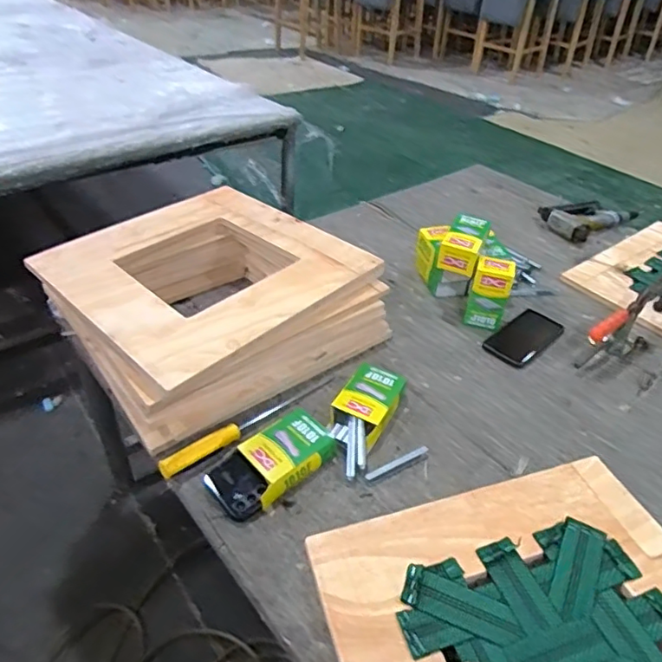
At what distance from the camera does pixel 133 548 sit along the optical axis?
1.218 metres

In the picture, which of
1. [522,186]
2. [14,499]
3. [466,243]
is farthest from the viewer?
[522,186]

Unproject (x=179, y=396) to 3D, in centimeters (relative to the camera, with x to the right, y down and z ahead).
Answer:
(-19.7, 8.5, 74.4)

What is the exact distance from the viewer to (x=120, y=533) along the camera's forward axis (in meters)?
1.234

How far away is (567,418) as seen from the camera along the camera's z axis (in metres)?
0.861

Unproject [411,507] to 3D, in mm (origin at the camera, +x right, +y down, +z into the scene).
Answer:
(99, 217, 710)

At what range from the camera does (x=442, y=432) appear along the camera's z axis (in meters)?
0.828

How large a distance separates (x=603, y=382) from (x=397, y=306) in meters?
0.375

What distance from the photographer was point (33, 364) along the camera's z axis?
64.40 inches

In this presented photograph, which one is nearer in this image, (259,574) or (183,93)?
(259,574)

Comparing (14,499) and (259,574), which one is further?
(14,499)

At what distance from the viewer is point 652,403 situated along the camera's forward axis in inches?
34.81

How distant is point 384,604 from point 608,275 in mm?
841

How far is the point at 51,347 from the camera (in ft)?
5.493

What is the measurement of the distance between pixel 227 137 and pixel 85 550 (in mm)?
1032

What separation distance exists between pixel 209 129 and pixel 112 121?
23.8 centimetres

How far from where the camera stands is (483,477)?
76.6cm

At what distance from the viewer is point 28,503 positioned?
1.310 metres

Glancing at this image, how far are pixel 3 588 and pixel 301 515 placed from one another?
80.5cm

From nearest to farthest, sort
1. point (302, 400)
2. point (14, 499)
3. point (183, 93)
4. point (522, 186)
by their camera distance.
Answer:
point (302, 400)
point (14, 499)
point (522, 186)
point (183, 93)

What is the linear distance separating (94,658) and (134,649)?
73mm

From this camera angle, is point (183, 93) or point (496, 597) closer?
point (496, 597)

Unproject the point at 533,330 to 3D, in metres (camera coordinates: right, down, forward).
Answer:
(0.356, -0.001, 1.000)
